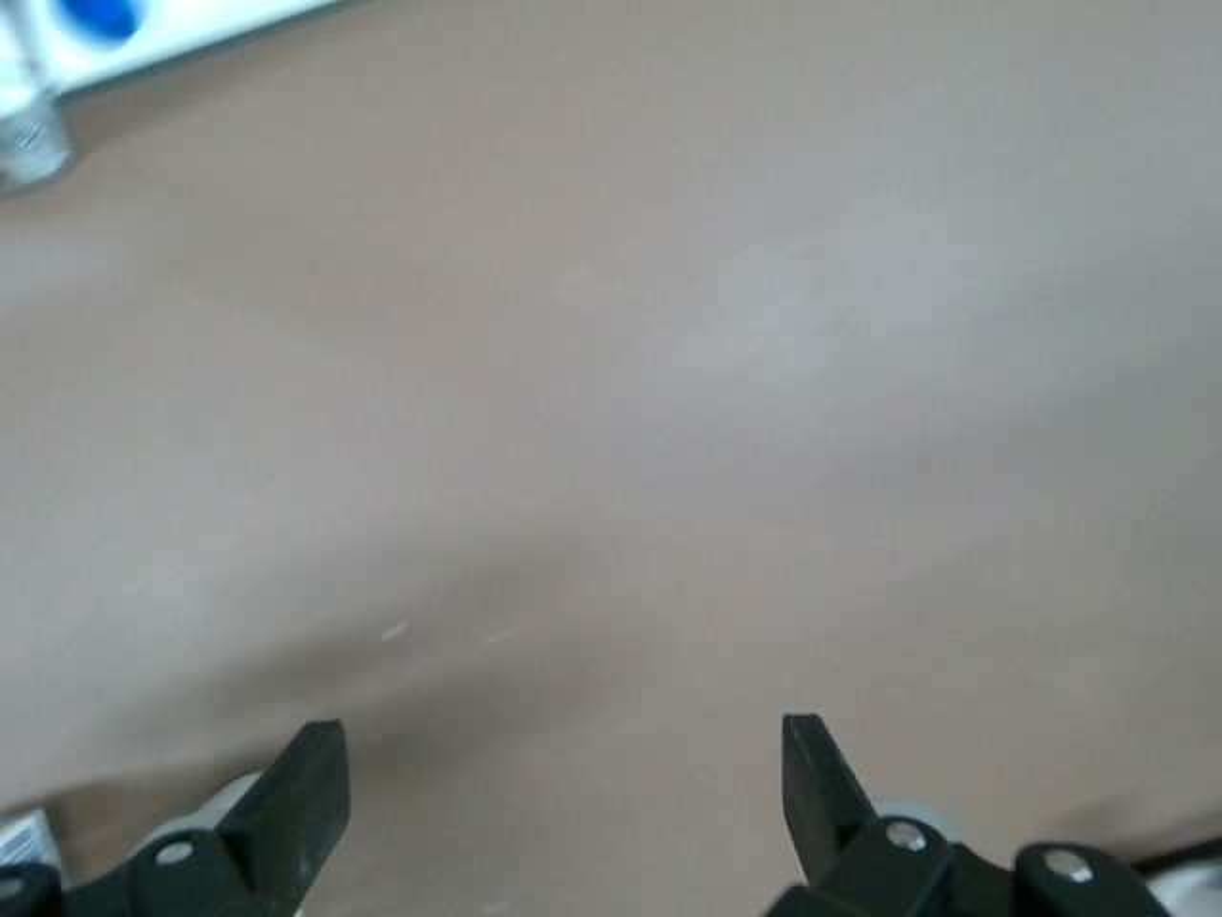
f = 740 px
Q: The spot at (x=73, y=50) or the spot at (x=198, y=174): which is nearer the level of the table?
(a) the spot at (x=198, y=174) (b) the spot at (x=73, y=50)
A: a
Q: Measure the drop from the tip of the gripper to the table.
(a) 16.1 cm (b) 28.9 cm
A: b
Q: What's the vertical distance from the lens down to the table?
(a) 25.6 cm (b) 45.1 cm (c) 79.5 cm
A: b
